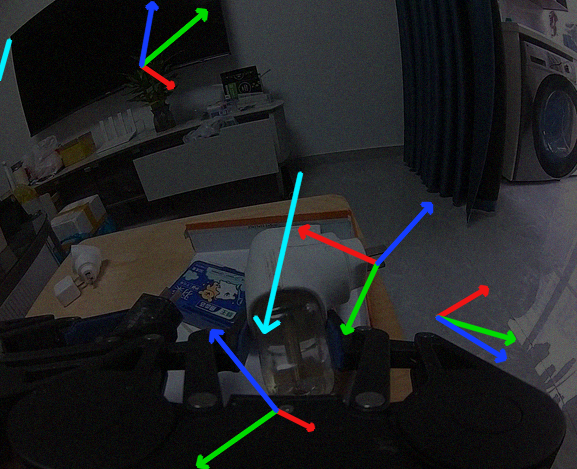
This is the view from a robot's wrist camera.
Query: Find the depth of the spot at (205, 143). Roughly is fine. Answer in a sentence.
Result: The camera sees the spot at (205, 143) at a depth of 1093 millimeters.
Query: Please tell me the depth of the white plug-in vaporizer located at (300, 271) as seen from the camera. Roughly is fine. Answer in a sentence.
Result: The depth of the white plug-in vaporizer located at (300, 271) is 105 millimeters.
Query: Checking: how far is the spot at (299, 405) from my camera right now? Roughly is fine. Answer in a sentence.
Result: From where the picture was taken, the spot at (299, 405) is about 55 millimeters away.
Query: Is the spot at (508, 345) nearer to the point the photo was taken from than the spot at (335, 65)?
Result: yes
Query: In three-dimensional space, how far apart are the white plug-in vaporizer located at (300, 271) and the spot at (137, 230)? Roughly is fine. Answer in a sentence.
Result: The 3D distance between the white plug-in vaporizer located at (300, 271) and the spot at (137, 230) comes to 519 millimeters.
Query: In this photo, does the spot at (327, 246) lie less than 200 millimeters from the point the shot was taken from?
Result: yes
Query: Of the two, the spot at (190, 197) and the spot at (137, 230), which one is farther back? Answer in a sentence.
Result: Measured from the camera, the farther of the spot at (190, 197) and the spot at (137, 230) is the spot at (190, 197).
